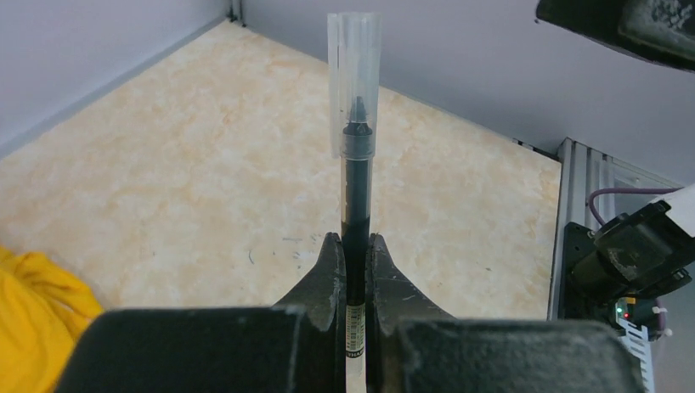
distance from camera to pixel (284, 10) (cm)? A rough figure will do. 75 centimetres.
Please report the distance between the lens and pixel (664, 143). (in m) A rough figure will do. 0.61 metres.
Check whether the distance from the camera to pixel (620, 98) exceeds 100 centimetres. No.
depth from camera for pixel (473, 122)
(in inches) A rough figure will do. 27 inches.
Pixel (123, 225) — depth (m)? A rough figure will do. 0.44 metres.
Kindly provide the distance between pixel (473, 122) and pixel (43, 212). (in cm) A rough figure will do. 66 centimetres.
